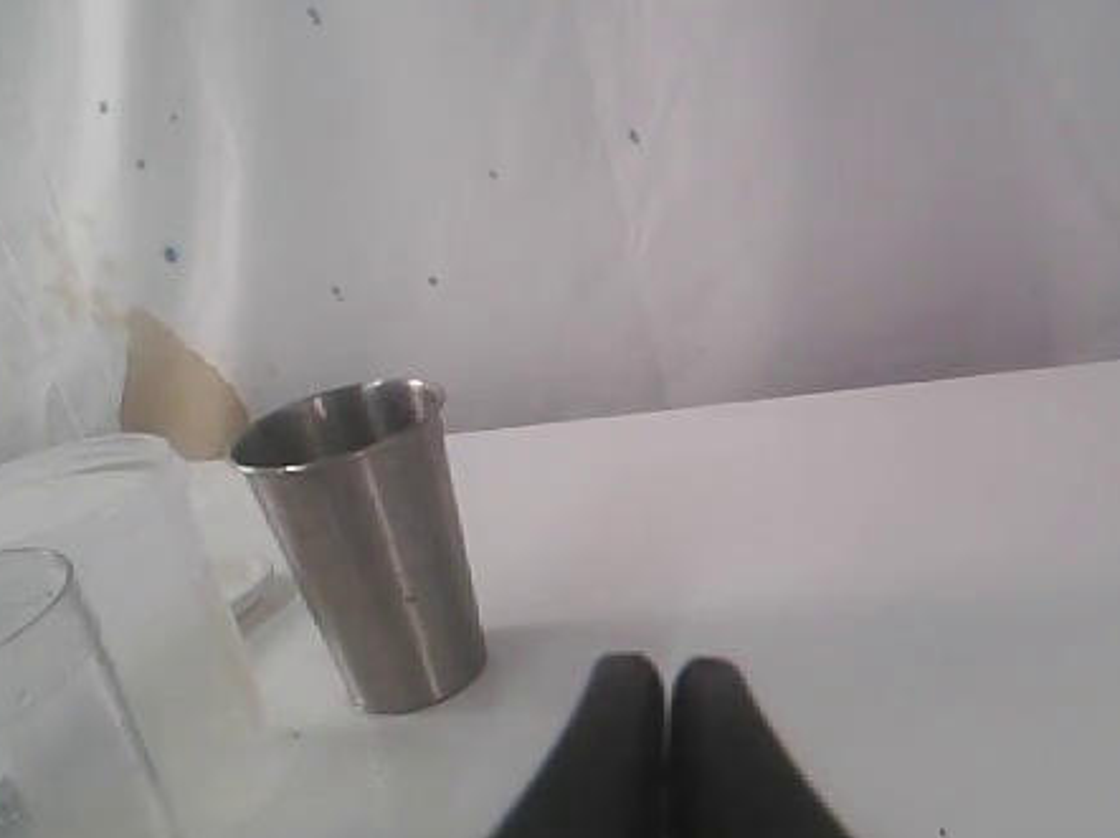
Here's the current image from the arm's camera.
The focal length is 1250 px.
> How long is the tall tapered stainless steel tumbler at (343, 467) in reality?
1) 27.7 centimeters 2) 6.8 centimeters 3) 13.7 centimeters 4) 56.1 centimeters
3) 13.7 centimeters
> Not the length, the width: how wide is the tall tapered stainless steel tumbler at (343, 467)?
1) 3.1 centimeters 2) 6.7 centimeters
2) 6.7 centimeters
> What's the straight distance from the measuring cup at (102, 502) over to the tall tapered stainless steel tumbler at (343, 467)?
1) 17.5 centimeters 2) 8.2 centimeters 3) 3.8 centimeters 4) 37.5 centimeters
2) 8.2 centimeters
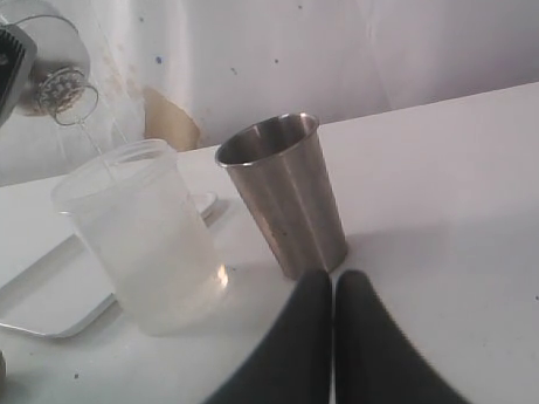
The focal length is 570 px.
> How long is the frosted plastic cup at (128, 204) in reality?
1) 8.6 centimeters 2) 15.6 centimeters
2) 15.6 centimeters
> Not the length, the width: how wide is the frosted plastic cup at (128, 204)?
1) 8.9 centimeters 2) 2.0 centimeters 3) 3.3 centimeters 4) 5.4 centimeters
1) 8.9 centimeters
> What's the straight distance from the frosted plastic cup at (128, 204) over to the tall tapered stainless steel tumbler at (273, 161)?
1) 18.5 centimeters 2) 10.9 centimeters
2) 10.9 centimeters
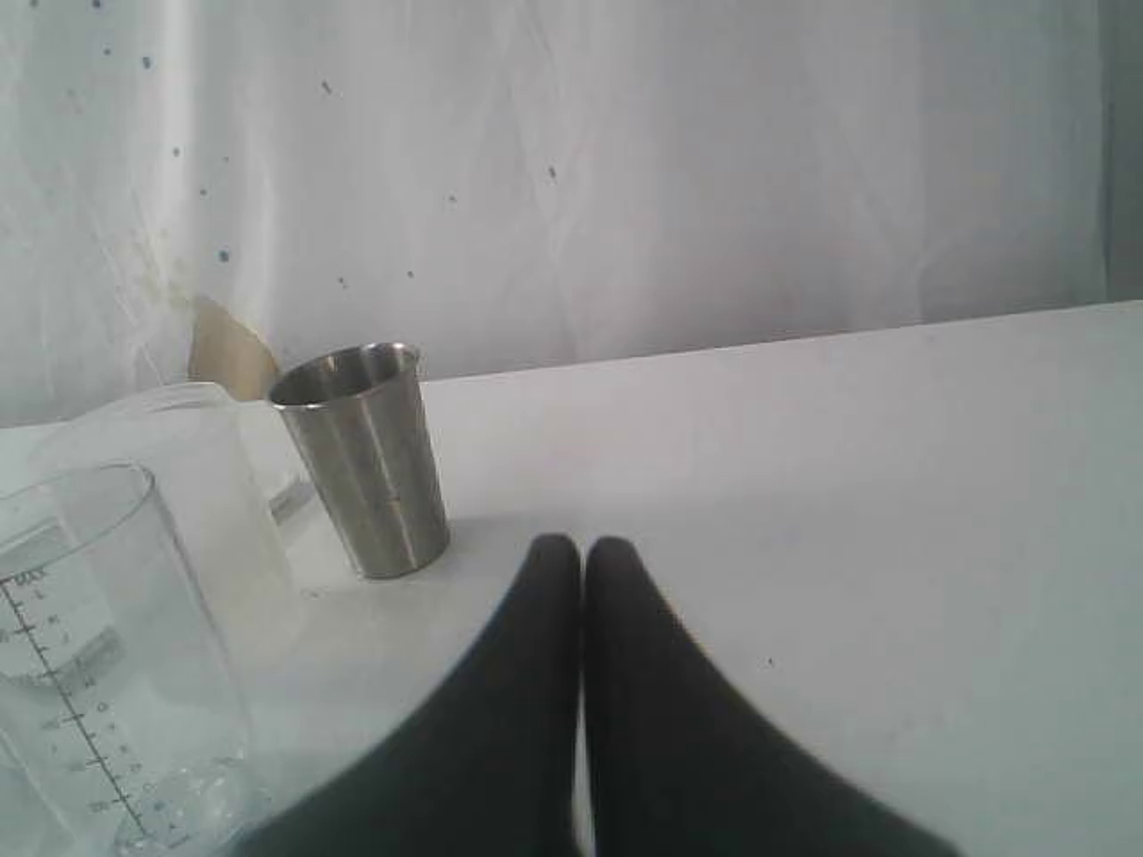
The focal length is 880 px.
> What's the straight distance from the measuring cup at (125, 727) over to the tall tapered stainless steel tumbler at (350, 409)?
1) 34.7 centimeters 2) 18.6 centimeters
2) 18.6 centimeters
